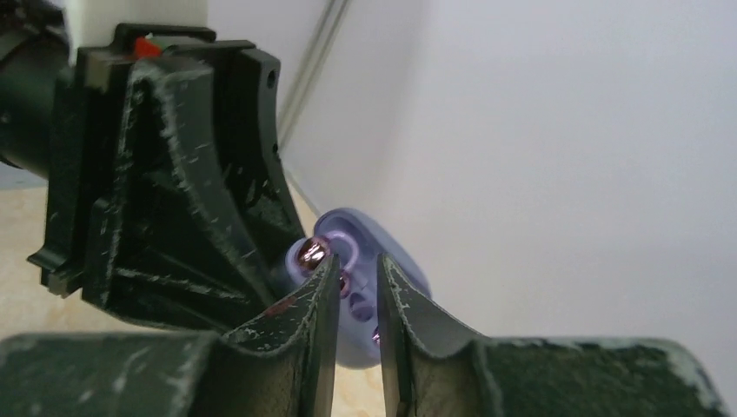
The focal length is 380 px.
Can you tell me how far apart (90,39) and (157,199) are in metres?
0.052

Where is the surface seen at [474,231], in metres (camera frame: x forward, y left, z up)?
(0.610, -0.172, -0.033)

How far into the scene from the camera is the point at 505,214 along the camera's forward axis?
22.61 inches

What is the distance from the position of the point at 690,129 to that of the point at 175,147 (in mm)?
535

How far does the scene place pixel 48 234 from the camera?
0.424 feet

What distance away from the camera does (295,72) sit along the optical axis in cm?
75.9

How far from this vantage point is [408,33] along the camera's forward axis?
62.5cm

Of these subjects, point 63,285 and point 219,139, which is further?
point 219,139

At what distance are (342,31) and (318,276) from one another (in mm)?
696

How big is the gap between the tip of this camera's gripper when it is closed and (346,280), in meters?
0.013

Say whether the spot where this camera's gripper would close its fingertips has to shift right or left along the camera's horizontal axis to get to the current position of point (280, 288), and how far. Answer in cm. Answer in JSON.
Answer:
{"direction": "left", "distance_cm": 3.1}

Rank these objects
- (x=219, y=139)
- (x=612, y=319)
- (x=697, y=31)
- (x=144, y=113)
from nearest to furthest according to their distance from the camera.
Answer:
(x=144, y=113)
(x=219, y=139)
(x=697, y=31)
(x=612, y=319)

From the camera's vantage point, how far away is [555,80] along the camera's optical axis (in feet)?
1.648

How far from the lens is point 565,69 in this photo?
0.494 metres

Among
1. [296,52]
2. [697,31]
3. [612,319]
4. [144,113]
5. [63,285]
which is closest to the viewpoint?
[144,113]

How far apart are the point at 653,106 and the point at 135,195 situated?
53.8 centimetres

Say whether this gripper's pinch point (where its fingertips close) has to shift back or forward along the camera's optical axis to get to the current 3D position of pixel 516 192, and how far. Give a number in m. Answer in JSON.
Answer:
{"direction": "forward", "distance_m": 0.409}

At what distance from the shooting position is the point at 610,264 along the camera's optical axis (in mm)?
496

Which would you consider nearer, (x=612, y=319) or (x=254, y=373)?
(x=254, y=373)

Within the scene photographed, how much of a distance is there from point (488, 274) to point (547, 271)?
93 mm

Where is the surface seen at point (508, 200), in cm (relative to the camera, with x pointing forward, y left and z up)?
(56.7, -21.1, 1.6)

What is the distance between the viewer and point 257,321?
8.4cm

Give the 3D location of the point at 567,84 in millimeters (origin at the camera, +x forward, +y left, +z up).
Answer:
(495, -263, 168)

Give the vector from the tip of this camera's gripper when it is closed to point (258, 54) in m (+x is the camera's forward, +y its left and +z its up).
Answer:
(0.003, 0.041, 0.084)

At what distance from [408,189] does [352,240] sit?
1.717ft

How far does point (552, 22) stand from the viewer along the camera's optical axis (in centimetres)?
49.3

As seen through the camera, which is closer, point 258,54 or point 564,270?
point 258,54
